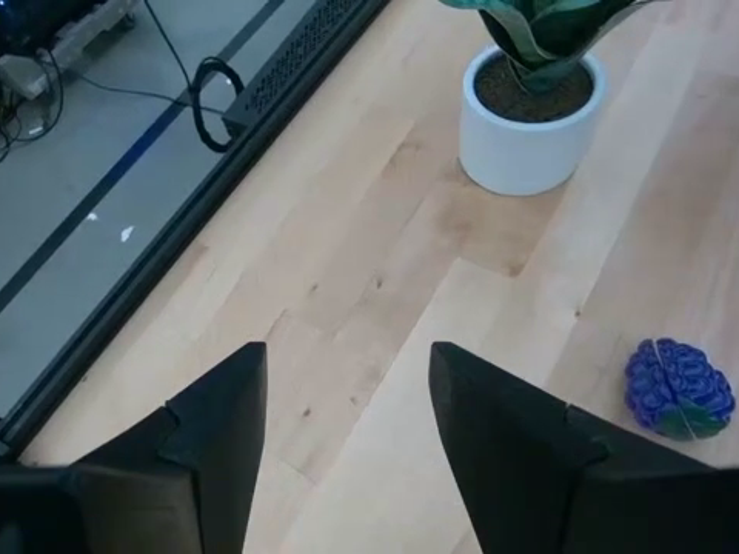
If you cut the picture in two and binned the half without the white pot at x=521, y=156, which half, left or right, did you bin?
left
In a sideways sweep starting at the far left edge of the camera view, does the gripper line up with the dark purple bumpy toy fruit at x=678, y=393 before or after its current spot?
after
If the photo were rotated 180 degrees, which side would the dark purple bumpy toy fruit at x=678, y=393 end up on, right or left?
left
